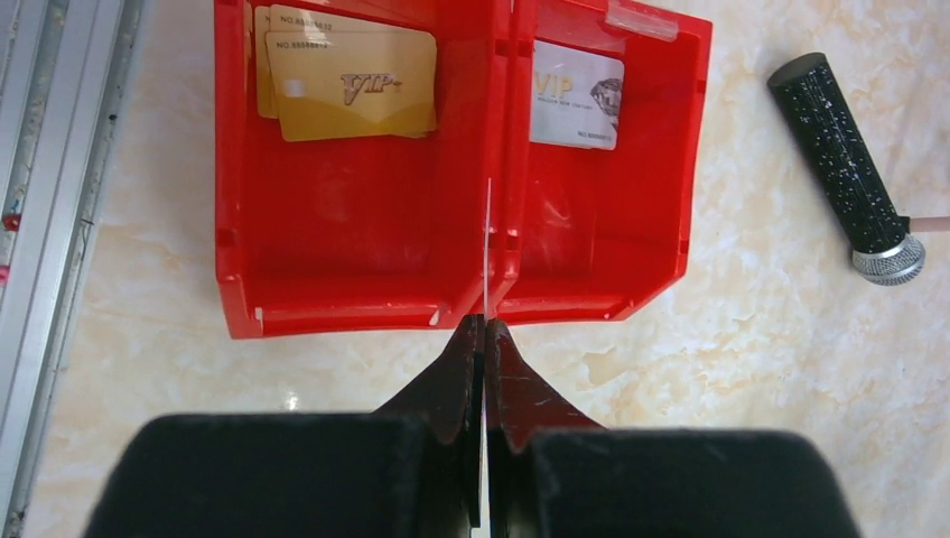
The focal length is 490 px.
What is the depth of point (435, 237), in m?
0.290
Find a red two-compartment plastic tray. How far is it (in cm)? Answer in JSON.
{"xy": [354, 218], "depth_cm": 27.9}
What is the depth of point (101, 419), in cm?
25.1
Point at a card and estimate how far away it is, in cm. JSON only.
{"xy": [354, 79], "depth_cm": 25.8}
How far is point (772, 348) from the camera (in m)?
0.437
